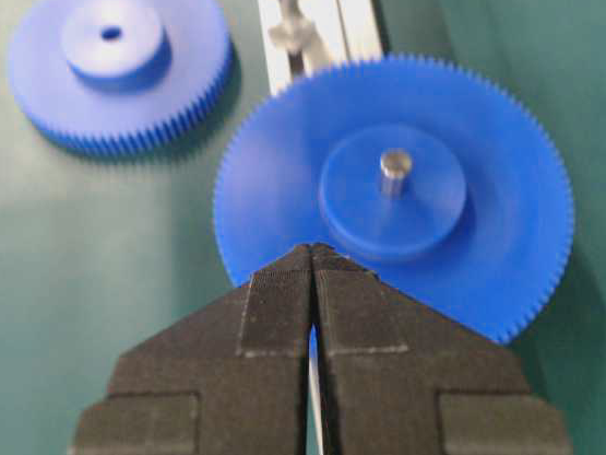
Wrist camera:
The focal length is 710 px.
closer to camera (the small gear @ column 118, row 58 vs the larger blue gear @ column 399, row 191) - the larger blue gear
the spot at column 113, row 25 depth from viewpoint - 35.1 cm
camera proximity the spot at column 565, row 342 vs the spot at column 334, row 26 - the spot at column 565, row 342
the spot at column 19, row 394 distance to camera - 29.7 cm
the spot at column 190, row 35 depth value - 35.8 cm
